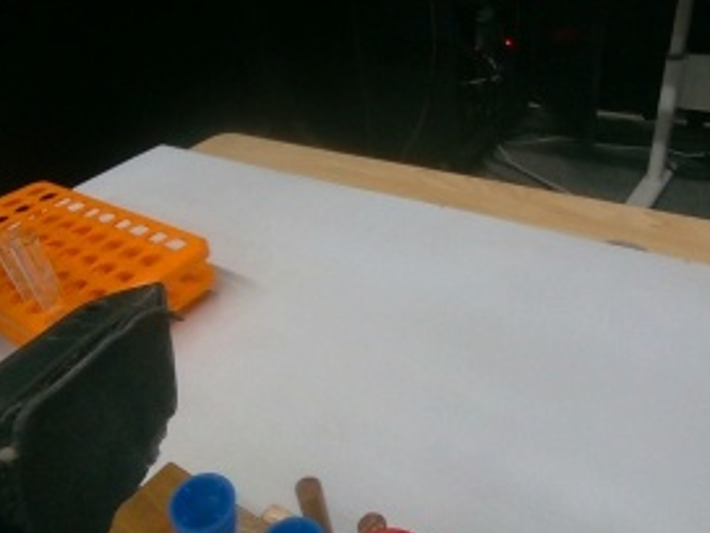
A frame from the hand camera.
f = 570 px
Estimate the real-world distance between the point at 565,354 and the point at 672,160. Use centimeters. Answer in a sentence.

The direct distance between the point at 565,354 and the point at 672,160 works out to 175.1 centimeters.

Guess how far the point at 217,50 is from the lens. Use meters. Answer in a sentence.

The point at 217,50 appears at a camera distance of 1.606 meters.

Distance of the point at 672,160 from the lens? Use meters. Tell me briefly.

The point at 672,160 sits 1.780 meters from the camera.

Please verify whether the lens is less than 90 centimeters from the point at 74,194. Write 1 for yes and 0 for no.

1

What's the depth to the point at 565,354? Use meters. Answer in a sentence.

From the viewpoint of this photo, the point at 565,354 is 0.334 meters away.

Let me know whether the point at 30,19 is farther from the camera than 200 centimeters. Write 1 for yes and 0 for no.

0

